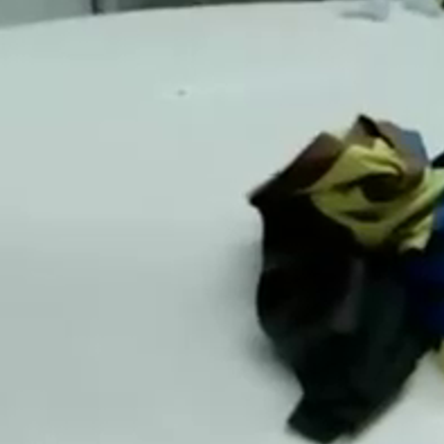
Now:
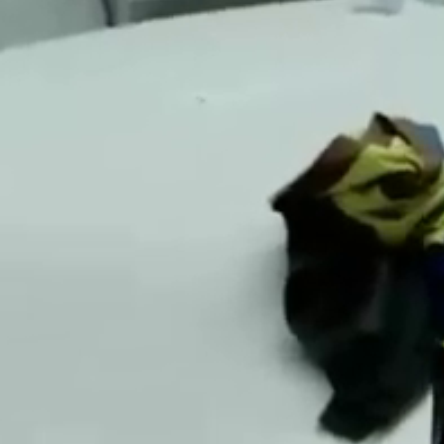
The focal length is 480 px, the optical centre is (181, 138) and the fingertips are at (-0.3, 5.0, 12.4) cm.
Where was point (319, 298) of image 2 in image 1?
[293, 295]
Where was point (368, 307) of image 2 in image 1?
[342, 308]
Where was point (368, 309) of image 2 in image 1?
[342, 310]
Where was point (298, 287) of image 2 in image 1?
[271, 285]
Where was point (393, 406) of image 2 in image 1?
[362, 410]
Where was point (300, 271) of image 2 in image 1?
[274, 270]
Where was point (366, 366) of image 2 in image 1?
[337, 367]
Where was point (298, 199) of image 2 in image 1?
[276, 195]
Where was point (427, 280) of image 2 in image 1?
[402, 285]
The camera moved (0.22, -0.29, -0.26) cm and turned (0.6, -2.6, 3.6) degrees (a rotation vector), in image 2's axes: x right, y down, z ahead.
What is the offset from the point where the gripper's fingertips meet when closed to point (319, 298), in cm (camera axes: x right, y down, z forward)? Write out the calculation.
In image 1: (293, 295)
Lens distortion: too large to triangulate
Depth by eye ≈ 22.8 cm
Right of the camera ≈ 7.0 cm
Down from the camera ≈ 8.2 cm
Offset = (right, down, depth) − fingertips = (7.0, 8.2, 22.8) − (-0.3, 5.0, 12.4) = (7.3, 3.2, 10.4) cm
Between the fingers? no
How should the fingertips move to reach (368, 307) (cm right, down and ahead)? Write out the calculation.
In image 1: (342, 308)
Lens distortion: too large to triangulate
Depth by eye ≈ 20.4 cm
Right of the camera ≈ 8.8 cm
Down from the camera ≈ 8.0 cm
Offset = (right, down, depth) − fingertips = (8.8, 8.0, 20.4) − (-0.3, 5.0, 12.4) = (9.1, 3.0, 8.0) cm
Between the fingers? no
